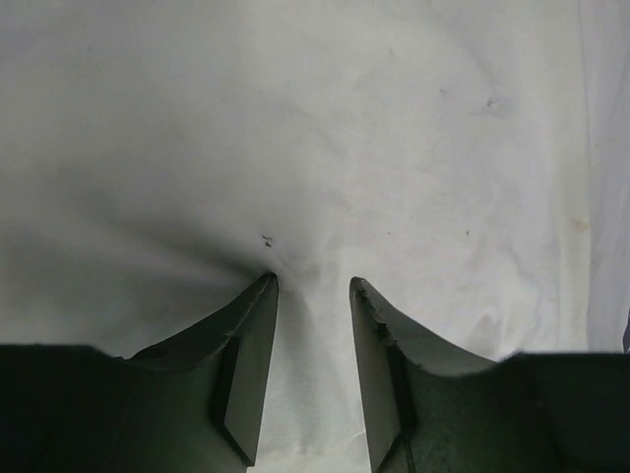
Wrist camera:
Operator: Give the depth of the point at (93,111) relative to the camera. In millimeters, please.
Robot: The point at (93,111) sits about 109 mm away.
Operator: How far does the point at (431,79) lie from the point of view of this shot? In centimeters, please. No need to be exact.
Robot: Close to 20 cm.
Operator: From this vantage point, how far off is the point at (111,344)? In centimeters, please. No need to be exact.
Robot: Roughly 12 cm from the viewpoint.
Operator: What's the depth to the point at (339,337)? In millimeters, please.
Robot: Close to 181 mm.
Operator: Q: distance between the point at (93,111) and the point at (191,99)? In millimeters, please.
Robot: Roughly 30 mm.
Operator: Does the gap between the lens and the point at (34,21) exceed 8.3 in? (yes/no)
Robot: No
